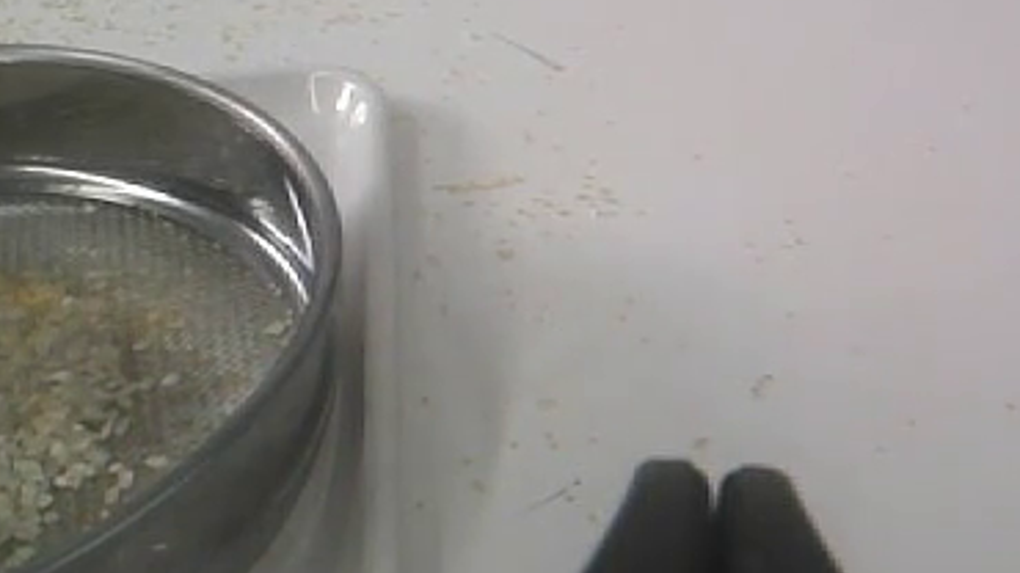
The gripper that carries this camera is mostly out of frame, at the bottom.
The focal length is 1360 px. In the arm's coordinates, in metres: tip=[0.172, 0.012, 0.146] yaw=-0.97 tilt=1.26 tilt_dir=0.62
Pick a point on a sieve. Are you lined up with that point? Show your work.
Sieve: at (246, 433)
Spot straight below the gripper: below the image
Offset right in the image ≈ -0.098 m
Offset up in the image ≈ 0.119 m
Image right, in the arm's axes = (cos(yaw), sin(yaw)) = (cos(-0.97), sin(-0.97)) = (0.565, -0.825)
Image up, in the arm's axes = (-sin(yaw), cos(yaw)) = (0.825, 0.565)
Move = offset right × image right + offset up × image up = -0.098 × (0.565, -0.825) + 0.119 × (0.825, 0.565) = (0.043, 0.148) m
Target = tip + move = (0.172, 0.012) + (0.043, 0.148) = (0.215, 0.160) m
Length of the move = √(0.043² + 0.148²) = 0.154 m
Lined up (within 0.02 m)? 0.154 ≥ 0.02, so no
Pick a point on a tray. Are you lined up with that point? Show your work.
Tray: at (373, 513)
Spot straight below the gripper: below the image
Offset right in the image ≈ -0.083 m
Offset up in the image ≈ 0.133 m
Image right, in the arm's axes = (cos(yaw), sin(yaw)) = (cos(-0.97), sin(-0.97)) = (0.565, -0.825)
Image up, in the arm's axes = (-sin(yaw), cos(yaw)) = (0.825, 0.565)
Move = offset right × image right + offset up × image up = -0.083 × (0.565, -0.825) + 0.133 × (0.825, 0.565) = (0.063, 0.144) m
Target = tip + move = (0.172, 0.012) + (0.063, 0.144) = (0.235, 0.156) m
Length of the move = √(0.063² + 0.144²) = 0.157 m
Lined up (within 0.02 m)? 0.157 ≥ 0.02, so no
